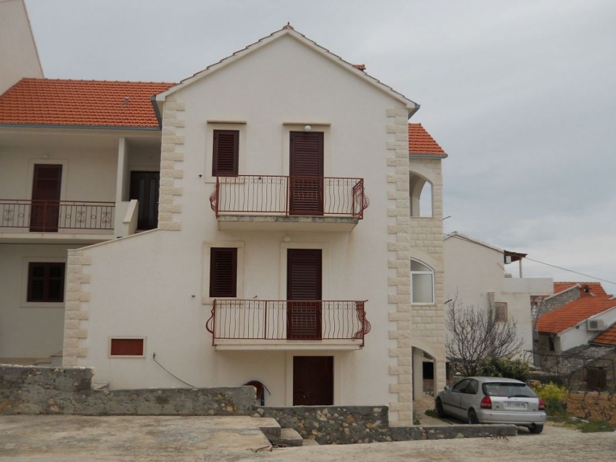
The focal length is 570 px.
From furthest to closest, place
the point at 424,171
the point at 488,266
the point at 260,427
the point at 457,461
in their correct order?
the point at 488,266
the point at 424,171
the point at 260,427
the point at 457,461

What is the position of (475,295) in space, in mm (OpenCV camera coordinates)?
(8717, 3350, 29777)

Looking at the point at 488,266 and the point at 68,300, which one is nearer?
the point at 68,300

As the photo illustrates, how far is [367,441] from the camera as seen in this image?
10923 mm

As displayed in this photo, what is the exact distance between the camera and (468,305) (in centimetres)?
2963

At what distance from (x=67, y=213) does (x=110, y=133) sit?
2.72 meters

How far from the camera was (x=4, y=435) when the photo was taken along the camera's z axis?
27.6ft

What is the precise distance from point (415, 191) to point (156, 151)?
27.7 ft

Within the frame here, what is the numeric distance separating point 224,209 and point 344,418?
18.2ft

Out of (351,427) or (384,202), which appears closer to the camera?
(351,427)

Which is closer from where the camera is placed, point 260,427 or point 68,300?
point 260,427

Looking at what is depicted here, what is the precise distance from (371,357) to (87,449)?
298 inches

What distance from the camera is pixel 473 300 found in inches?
1170

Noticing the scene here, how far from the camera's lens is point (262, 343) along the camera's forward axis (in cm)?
1284

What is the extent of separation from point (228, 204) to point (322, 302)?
324 cm

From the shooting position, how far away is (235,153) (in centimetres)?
1413

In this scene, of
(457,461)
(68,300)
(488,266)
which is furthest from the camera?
(488,266)

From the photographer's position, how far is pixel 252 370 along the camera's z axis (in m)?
13.5

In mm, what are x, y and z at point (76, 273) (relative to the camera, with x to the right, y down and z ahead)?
(-5351, 980, 13124)

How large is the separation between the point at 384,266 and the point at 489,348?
43.6ft

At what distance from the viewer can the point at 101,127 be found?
52.6 ft

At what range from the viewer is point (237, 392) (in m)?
10.6

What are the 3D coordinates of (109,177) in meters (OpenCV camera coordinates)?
(-6.10, -1.63, 17.45)
